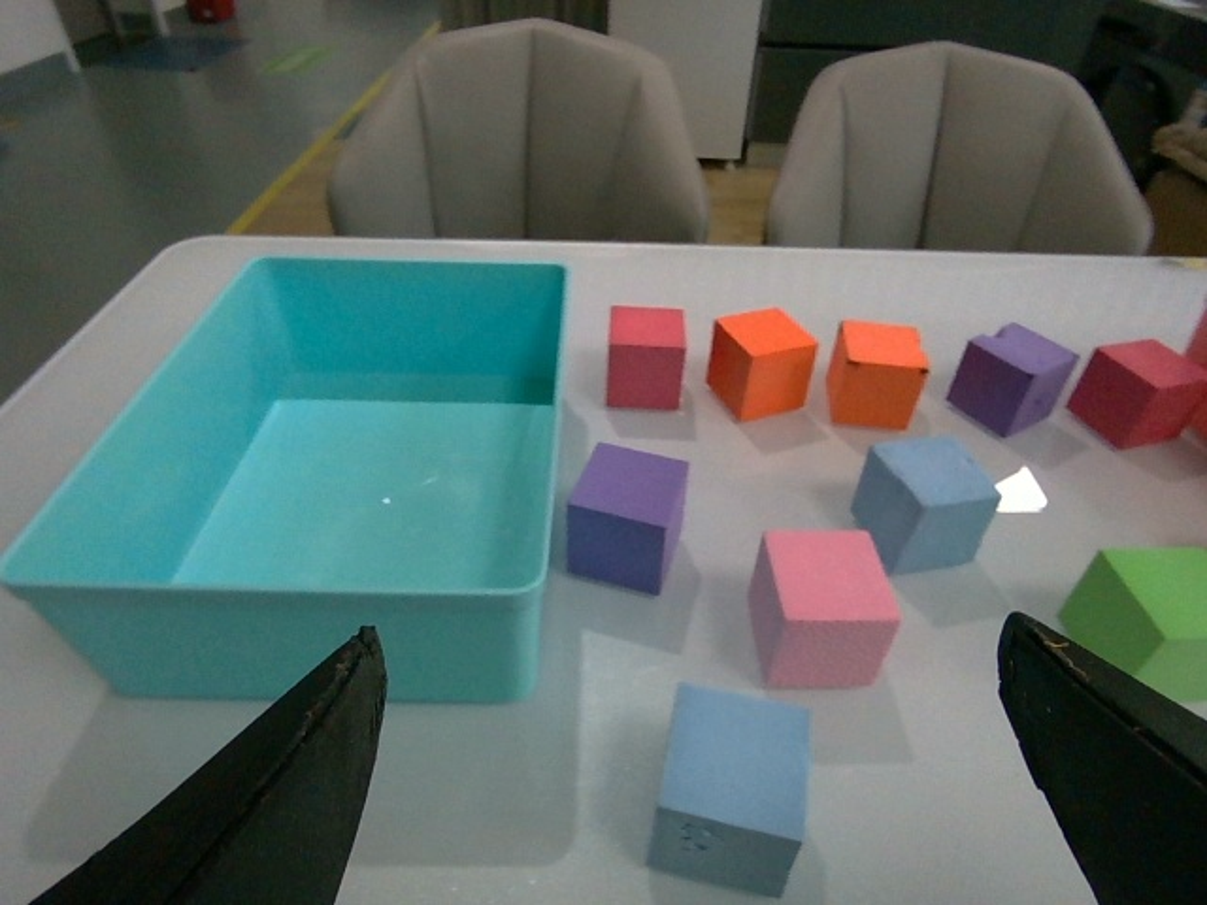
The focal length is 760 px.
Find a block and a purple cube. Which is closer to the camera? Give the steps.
Block: pixel (736, 772), depth ≈ 30.7 cm
Purple cube: pixel (630, 491), depth ≈ 43.5 cm
Depths: 30.7 < 43.5
Closer: block
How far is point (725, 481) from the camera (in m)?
0.541
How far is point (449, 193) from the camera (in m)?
1.018
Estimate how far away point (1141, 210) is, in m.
0.938
